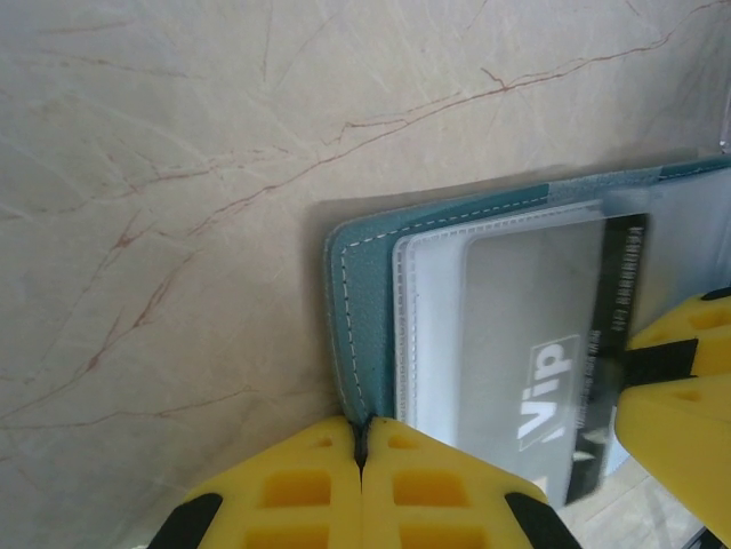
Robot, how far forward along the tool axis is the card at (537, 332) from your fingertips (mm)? About 20 millimeters.
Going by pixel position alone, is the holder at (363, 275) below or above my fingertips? Above.
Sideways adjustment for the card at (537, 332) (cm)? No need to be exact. Right: 4 centimeters.
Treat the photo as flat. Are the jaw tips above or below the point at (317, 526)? Above.
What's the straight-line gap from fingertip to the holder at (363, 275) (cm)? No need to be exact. About 4 centimeters.
